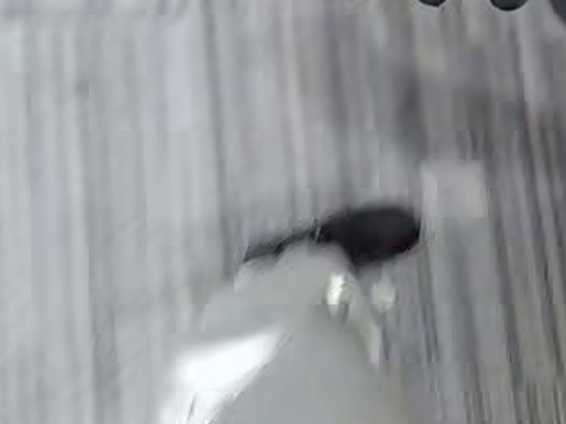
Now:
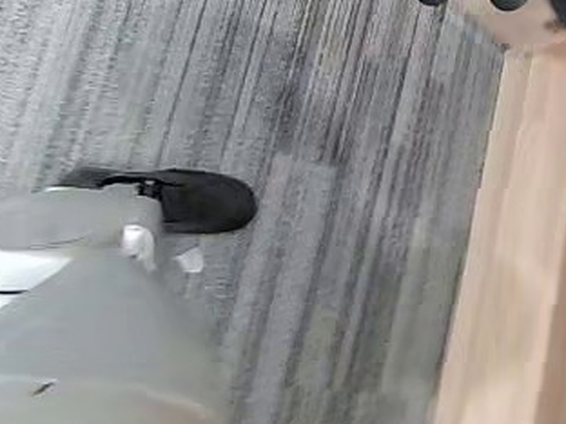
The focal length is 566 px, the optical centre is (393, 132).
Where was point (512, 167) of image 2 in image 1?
out of view
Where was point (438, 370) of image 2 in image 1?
out of view
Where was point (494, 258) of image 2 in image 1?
out of view
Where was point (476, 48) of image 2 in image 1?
out of view
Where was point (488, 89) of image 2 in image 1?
out of view
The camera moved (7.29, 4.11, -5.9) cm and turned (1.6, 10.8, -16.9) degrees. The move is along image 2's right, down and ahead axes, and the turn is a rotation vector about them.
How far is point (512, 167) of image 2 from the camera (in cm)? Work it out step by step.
Same point in image 1: out of view, so can't triangulate
Depth by eye ≈ 69.3 cm
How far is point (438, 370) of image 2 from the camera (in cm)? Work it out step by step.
Same point in image 1: out of view, so can't triangulate
Depth by eye ≈ 70.7 cm
